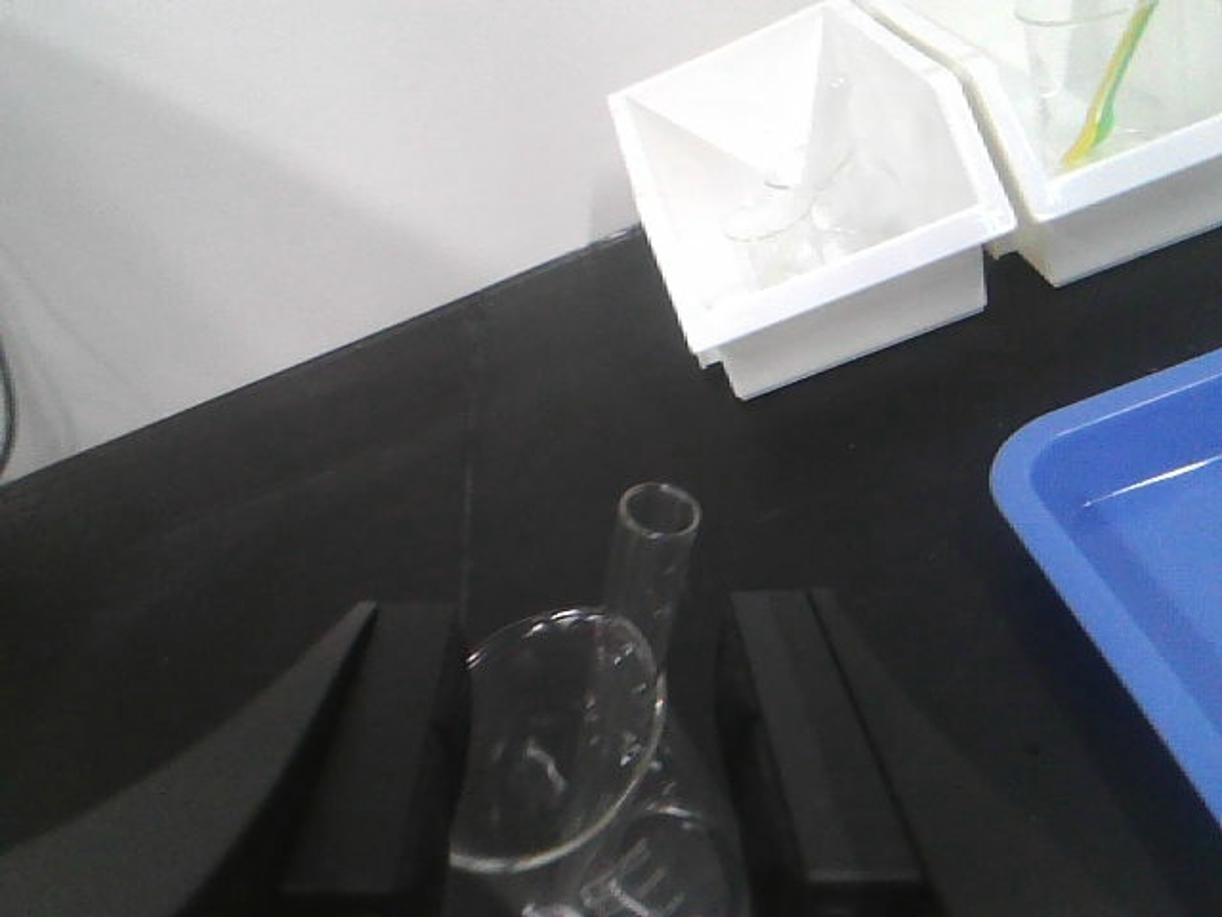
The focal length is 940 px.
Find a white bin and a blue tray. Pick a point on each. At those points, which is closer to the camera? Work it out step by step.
White bin: at (841, 287), depth ≈ 43.8 cm
Blue tray: at (1144, 554), depth ≈ 33.7 cm
Comparison: 33.7 < 43.8
Closer to the camera: blue tray
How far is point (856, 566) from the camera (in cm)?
38.6
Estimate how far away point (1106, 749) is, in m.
0.294
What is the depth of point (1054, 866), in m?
0.069
